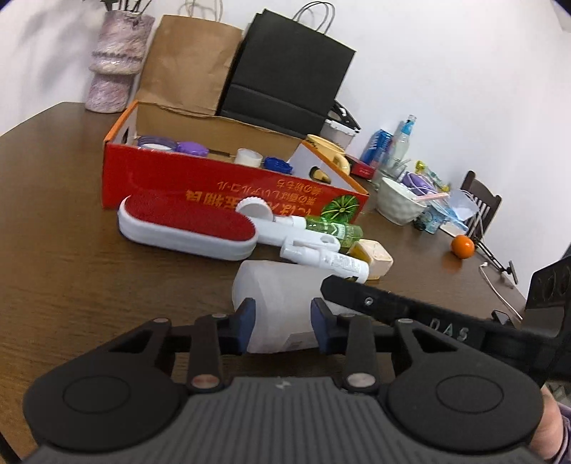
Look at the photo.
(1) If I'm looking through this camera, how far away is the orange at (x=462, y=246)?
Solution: 55.5 centimetres from the camera.
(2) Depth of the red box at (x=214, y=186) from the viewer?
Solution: It's roughly 26.1 centimetres from the lens.
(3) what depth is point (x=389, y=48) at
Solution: It's 62.8 centimetres away.
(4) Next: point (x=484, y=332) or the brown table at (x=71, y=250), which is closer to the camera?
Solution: The closer one is point (x=484, y=332).
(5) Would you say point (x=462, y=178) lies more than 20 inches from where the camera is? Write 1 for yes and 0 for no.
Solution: 1
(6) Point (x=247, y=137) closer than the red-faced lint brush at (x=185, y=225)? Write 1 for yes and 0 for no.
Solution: 0
